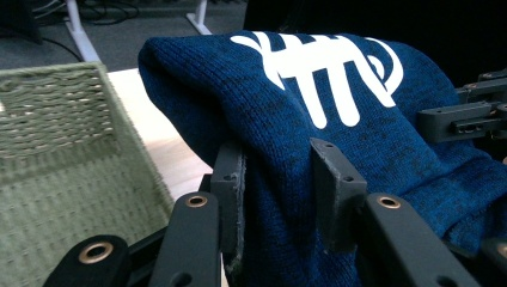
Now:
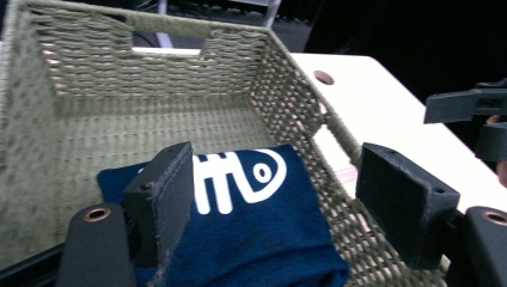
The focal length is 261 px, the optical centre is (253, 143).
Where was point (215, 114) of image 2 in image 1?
[63, 173]
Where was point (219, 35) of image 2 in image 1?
[17, 85]
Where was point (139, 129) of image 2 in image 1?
out of view
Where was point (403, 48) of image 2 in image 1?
[339, 20]
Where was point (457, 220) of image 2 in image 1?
on the gripper
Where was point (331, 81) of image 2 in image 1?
hidden
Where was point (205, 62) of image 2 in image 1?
[20, 118]
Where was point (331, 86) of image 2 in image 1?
hidden
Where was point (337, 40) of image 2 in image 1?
[275, 18]
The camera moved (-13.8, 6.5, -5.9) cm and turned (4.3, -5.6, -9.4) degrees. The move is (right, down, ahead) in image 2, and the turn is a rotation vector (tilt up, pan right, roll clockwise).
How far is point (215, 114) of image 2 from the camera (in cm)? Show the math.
In image 1: (63, 173)
Lens distortion: small
Corrected for the turn = (63, 173) rotated by (-4.3, 5.6, 9.4) degrees = (95, 163)
Shift in x = 95 − 215 = -120 px
Pixels from centre = 95 − 253 = -158 px
Depth = (focal length × move right − pixels from centre × move ahead) ÷ shift = (261 × (-13.8) − (-158) × (-5.9)) ÷ (-120) = (-3601.8 − 932.2) ÷ (-120) = -4534 ÷ (-120) = 37.8 cm
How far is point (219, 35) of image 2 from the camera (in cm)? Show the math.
In image 1: (17, 85)
Lens distortion: small
Corrected for the turn = (17, 85) rotated by (-4.3, 5.6, 9.4) degrees = (73, 77)
Shift in x = 73 − 219 = -146 px
Pixels from centre = 73 − 253 = -180 px
Depth = (focal length × move right − pixels from centre × move ahead) ÷ shift = (261 × (-13.8) − (-180) × (-5.9)) ÷ (-146) = (-3601.8 − 1062) ÷ (-146) = -4663.8 ÷ (-146) = 31.9 cm
